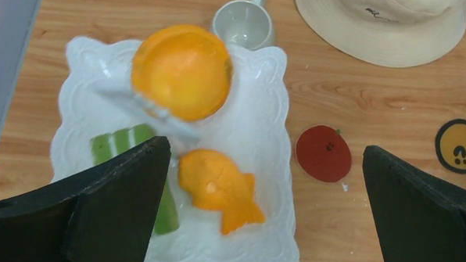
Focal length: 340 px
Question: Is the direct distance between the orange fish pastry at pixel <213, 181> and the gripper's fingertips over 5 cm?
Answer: Yes

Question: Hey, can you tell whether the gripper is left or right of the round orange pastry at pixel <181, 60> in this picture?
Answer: Right

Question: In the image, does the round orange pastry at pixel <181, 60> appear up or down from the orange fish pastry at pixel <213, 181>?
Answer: Up

